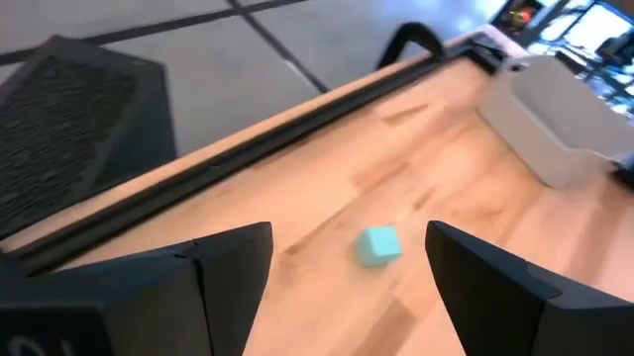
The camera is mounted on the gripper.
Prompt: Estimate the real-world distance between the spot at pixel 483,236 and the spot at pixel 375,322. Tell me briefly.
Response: Best guess: 18.1 centimeters.

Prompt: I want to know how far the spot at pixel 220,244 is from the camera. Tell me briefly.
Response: About 7.9 centimeters.

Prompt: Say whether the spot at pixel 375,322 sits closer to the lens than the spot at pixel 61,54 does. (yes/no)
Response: Yes.

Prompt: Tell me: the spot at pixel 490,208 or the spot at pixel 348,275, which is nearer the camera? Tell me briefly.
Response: The spot at pixel 348,275.

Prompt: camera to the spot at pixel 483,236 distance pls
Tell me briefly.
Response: Depth: 37.8 centimeters.

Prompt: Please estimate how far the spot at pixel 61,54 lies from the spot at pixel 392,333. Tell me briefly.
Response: About 83.2 centimeters apart.

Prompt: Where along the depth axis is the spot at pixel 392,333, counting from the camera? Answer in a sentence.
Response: It's 28.6 centimeters away.

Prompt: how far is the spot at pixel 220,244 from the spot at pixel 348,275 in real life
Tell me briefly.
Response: About 24.3 centimeters, straight-line.

